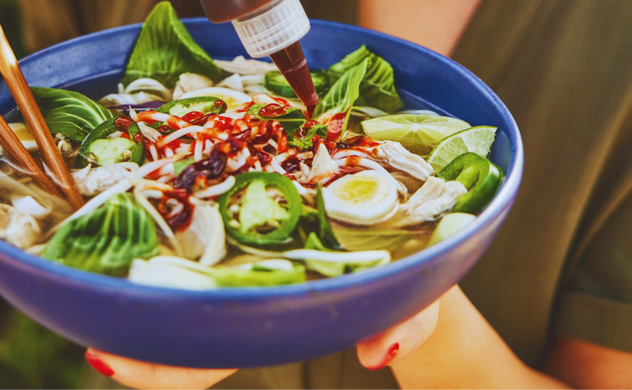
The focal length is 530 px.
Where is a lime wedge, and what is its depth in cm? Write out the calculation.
Location: (413, 130)
Edge pixels: (363, 129), (469, 126)
Apparent size = sqrt((469 - 363)^2 + (129 - 126)^2) = 106 px
Actual size: about 5.4 cm
Depth = focal length * actual size / apparent size = 530 * 5.4 / 106 = 27.0 cm
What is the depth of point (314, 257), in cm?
18.8
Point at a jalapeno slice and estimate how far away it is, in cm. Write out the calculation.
Location: (260, 209)
Edge pixels: (219, 211), (302, 205)
Apparent size = sqrt((302 - 219)^2 + (211 - 205)^2) = 83 px
Actual size: about 3.1 cm
Depth = focal length * actual size / apparent size = 530 * 3.1 / 83 = 19.8 cm
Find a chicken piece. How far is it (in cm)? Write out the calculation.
Location: (428, 202)
Edge pixels: (389, 225), (461, 183)
Apparent size = sqrt((461 - 389)^2 + (225 - 183)^2) = 83 px
Actual size: about 3.4 cm
Depth = focal length * actual size / apparent size = 530 * 3.4 / 83 = 21.7 cm
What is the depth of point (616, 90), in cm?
34.5
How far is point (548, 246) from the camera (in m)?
0.374
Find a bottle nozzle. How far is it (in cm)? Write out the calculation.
Location: (297, 75)
Edge pixels: (285, 48), (313, 112)
Apparent size = sqrt((313 - 285)^2 + (112 - 48)^2) = 70 px
Actual size: about 3.3 cm
Depth = focal length * actual size / apparent size = 530 * 3.3 / 70 = 25.0 cm
